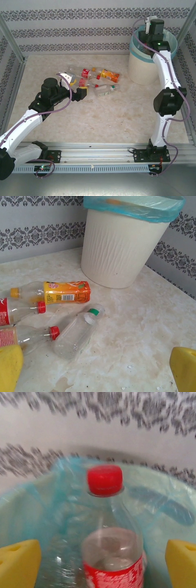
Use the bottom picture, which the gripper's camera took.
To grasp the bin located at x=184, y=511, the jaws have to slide right.
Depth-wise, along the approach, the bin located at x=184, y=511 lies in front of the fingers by 0.109 m.
